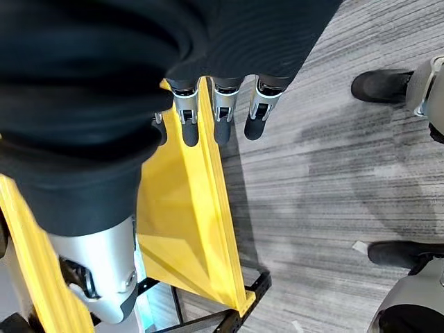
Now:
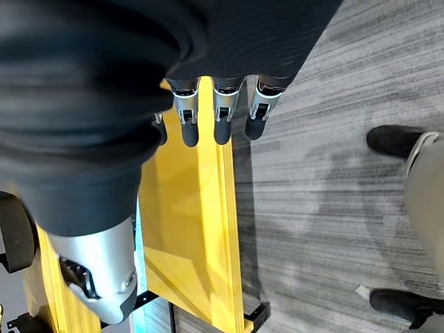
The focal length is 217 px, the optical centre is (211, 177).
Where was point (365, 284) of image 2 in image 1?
[362, 239]
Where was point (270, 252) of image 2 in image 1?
[264, 223]
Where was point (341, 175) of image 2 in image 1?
[328, 131]
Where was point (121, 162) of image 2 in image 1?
on the gripper
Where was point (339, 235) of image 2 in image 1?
[332, 194]
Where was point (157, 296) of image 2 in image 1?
[157, 282]
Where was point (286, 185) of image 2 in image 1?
[274, 151]
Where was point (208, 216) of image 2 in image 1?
[196, 192]
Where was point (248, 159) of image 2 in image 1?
[232, 130]
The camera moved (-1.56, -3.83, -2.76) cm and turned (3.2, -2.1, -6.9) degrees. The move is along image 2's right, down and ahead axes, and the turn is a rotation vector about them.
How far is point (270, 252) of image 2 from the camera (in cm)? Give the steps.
In image 1: (264, 223)
Lens distortion: small
With the camera's turn undone = (264, 223) rotated by (-3.2, 2.1, 6.9) degrees = (267, 243)
Parallax in y = 243 - 252 = -9 px, too small to triangulate
Depth ≈ 67.6 cm
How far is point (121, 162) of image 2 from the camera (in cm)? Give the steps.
In image 1: it moves with the camera, so can't triangulate
Depth ≈ 5.8 cm
